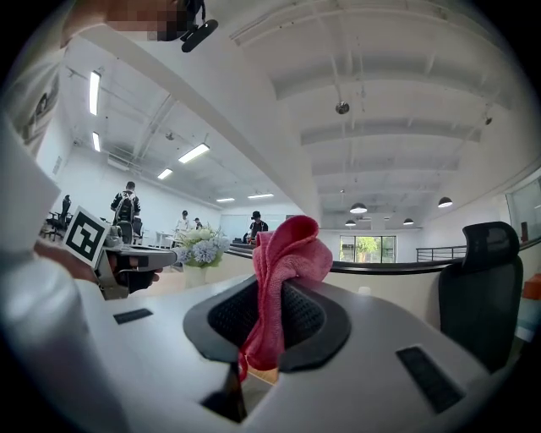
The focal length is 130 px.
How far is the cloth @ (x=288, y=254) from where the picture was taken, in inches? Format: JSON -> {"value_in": 3.9}
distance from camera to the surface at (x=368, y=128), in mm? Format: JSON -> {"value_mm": 2165}
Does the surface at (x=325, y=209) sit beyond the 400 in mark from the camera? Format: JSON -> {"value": false}
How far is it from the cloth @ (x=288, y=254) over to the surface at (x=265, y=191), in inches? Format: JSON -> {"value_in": 209.0}
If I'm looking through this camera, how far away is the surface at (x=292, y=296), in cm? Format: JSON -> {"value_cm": 8.0}
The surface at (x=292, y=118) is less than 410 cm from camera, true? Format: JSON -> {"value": true}
